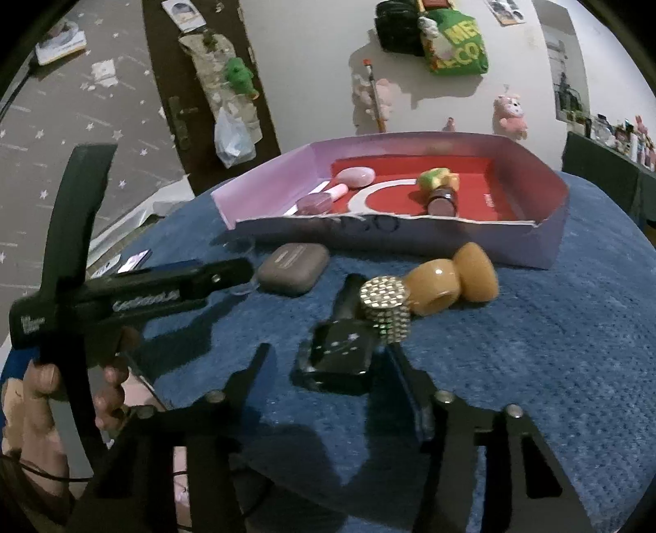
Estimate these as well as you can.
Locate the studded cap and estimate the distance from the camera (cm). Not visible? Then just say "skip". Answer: (385,307), 12.0 cm
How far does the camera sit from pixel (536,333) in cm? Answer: 10.8 cm
